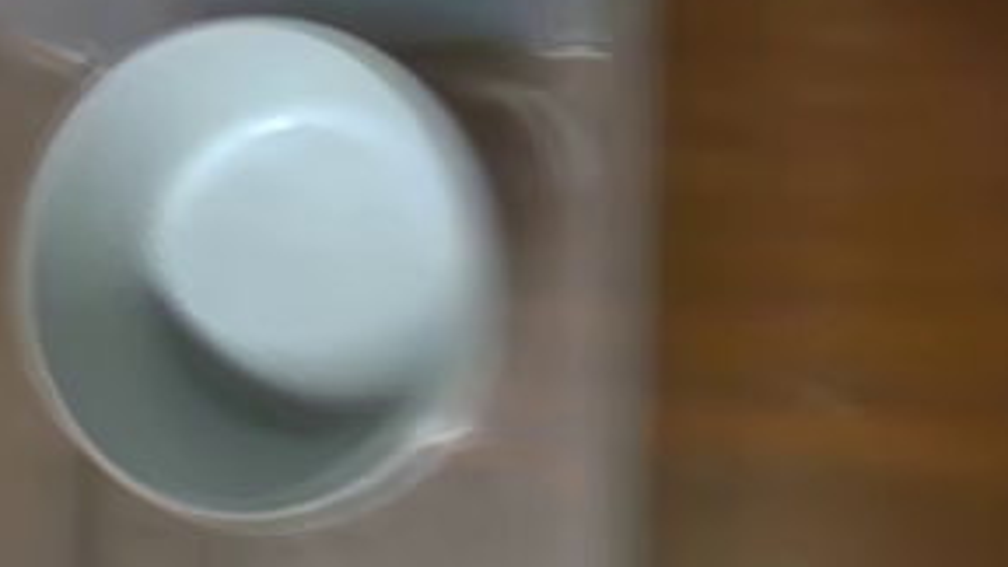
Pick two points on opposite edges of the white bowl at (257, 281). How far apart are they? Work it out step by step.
Physical size ≈ 12.2 cm
Edges: (259, 19), (259, 523)
Apparent size = 523 − 19 = 504 px
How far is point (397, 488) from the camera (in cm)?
33.5
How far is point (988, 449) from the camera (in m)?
0.294
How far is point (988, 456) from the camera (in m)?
0.294
